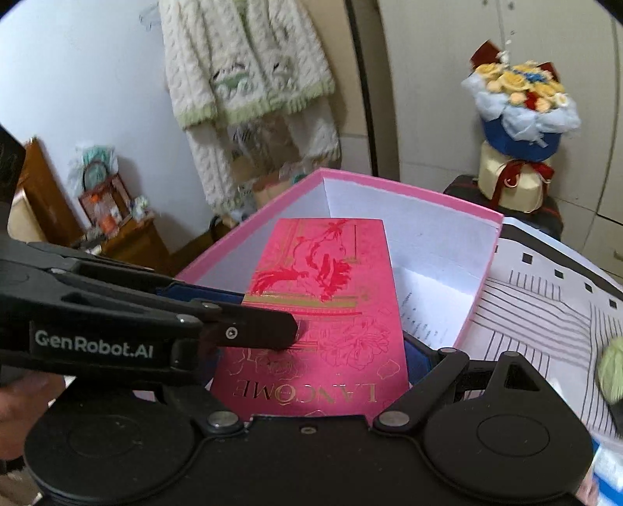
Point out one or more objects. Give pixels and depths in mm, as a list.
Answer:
- cream knit sweater (249,77): 737 mm
- bag (326,311): 144 mm

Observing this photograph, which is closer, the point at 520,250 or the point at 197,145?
the point at 520,250

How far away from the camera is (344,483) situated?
40 millimetres

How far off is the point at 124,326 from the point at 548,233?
783mm

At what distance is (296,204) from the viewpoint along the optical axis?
1.020 feet

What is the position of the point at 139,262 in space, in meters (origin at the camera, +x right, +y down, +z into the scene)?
(-0.668, -0.034, 1.022)

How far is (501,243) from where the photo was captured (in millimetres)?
337

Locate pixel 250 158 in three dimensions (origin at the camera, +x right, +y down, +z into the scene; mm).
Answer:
(-298, -588, 1420)

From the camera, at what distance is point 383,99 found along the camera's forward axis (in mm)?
930

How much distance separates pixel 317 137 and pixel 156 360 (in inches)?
45.90

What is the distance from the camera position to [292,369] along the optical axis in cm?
12.1

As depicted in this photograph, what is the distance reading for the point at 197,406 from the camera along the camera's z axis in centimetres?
6.1

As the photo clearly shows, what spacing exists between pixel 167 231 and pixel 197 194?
26.2 centimetres

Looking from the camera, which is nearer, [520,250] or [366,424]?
[366,424]

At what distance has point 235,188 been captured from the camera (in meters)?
0.99

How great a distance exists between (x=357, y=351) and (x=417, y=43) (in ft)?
2.90

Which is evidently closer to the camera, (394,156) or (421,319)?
(421,319)

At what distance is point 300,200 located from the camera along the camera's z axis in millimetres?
314
